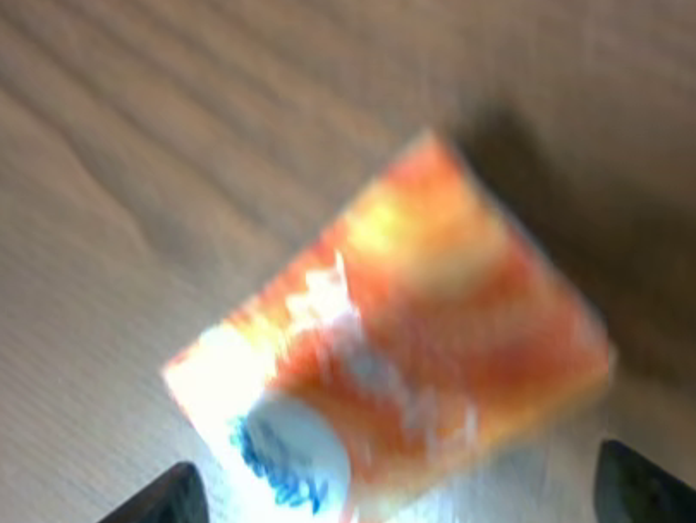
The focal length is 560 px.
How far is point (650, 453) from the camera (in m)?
0.12
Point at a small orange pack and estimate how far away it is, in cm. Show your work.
Location: (389, 356)
Endpoints: (251, 490), (534, 244)
Apparent size = √((534 - 251)² + (490 - 244)²) = 375 px
True size ≈ 7.0 cm
Distance from the camera = focal length · true size / apparent size = 560 · 7.0 / 375 = 10.5 cm
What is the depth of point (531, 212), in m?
0.12
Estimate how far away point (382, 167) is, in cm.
12.6
